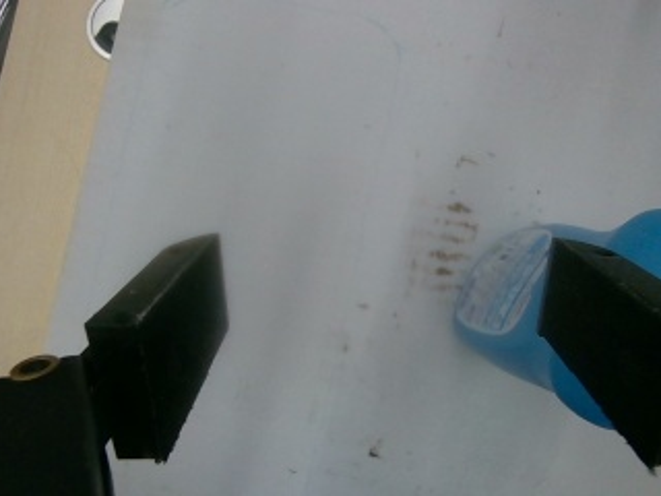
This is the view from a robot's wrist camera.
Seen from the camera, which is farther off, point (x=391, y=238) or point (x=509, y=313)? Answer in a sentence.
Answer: Point (x=391, y=238) is deeper.
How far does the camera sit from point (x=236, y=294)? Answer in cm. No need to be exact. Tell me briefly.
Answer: Around 32 cm.
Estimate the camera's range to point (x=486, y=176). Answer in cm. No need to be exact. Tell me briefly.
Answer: Estimated at 31 cm.
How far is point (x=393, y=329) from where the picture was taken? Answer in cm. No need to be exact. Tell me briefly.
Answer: 31 cm, roughly.
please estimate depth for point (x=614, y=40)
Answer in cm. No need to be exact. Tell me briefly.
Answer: Close to 31 cm.
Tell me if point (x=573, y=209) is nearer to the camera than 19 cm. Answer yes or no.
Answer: no
